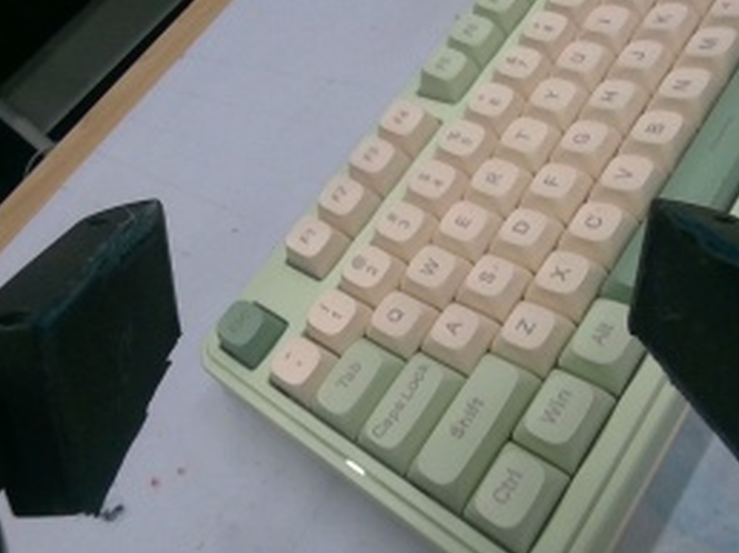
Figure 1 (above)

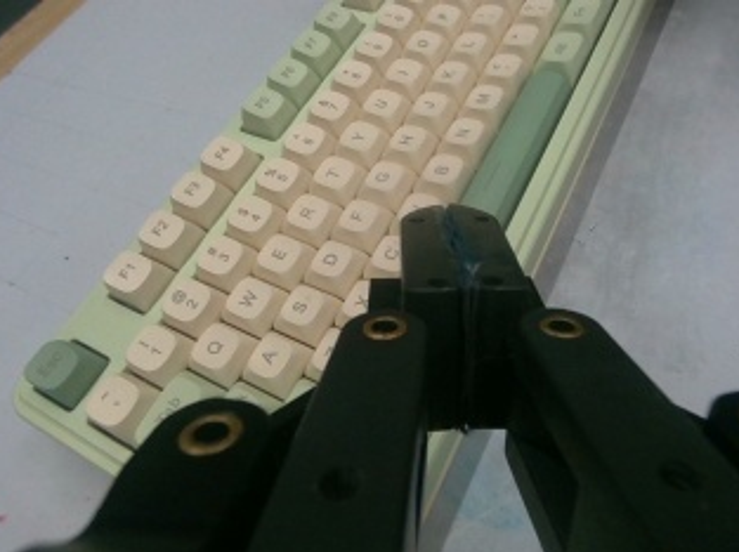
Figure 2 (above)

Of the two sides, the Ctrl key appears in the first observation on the right.
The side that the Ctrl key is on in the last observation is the left.
